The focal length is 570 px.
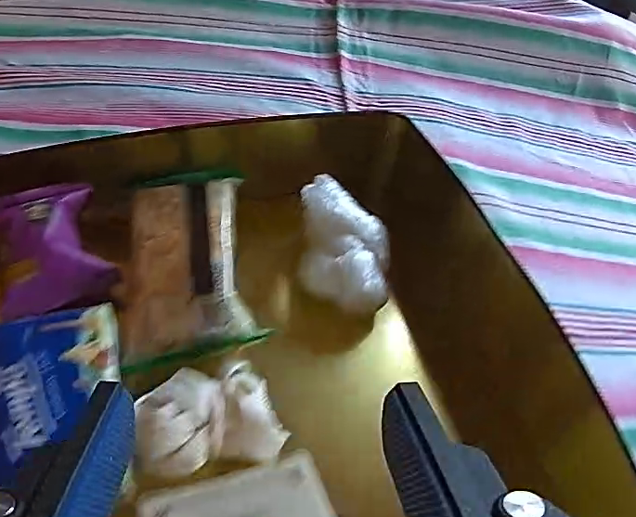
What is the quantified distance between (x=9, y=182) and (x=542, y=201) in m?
0.320

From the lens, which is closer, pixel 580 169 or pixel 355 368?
pixel 355 368

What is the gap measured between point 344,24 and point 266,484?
15.27 inches

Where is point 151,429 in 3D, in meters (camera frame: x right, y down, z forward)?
(-0.056, 0.059, 0.183)

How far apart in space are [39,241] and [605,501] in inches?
9.91

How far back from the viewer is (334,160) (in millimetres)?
303

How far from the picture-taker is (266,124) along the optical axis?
0.275 metres

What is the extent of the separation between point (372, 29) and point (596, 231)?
0.792 feet

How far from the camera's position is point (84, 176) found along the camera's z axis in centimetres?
25.6

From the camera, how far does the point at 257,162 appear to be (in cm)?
29.0

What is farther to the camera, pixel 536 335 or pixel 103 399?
pixel 536 335

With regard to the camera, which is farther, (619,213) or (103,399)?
(619,213)

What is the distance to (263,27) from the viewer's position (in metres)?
0.429

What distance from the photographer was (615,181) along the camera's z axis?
40.2 centimetres

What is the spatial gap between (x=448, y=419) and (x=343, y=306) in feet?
0.226

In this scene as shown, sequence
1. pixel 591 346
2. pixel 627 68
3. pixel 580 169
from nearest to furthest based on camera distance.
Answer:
pixel 591 346 < pixel 580 169 < pixel 627 68

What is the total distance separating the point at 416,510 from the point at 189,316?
14.0 cm

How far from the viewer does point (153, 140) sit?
260mm

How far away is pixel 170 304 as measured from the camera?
217 millimetres

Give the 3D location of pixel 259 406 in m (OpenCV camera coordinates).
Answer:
(-0.020, 0.053, 0.199)

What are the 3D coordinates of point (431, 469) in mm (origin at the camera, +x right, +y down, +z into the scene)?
(19, 35, 90)

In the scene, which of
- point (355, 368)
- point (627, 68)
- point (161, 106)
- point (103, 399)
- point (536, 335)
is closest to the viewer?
point (103, 399)

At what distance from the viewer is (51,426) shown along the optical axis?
0.175 metres
